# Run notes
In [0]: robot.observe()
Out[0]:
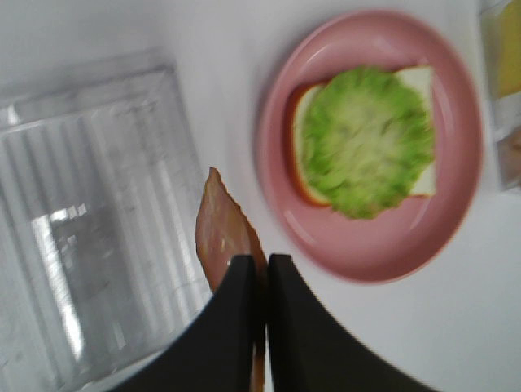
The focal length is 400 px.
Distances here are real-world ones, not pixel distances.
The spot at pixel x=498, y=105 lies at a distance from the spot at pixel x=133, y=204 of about 35 cm.
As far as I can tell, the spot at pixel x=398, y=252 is 36 cm from the camera.
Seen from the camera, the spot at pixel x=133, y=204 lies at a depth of 29 cm.
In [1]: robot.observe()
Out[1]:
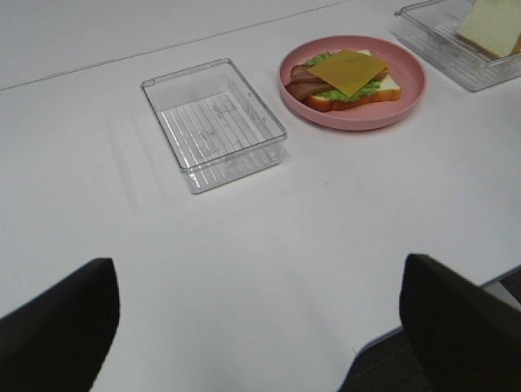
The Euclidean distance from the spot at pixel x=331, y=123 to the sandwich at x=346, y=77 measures 8 cm.
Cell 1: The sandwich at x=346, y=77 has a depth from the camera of 56 cm.
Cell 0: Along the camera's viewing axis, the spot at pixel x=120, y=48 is 28 cm out.
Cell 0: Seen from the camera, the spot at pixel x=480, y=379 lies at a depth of 41 cm.
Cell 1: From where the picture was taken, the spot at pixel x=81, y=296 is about 10 cm away.
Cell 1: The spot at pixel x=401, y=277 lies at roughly 39 cm from the camera.
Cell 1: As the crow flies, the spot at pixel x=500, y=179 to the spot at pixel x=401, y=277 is 19 cm.
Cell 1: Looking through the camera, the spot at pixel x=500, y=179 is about 47 cm away.
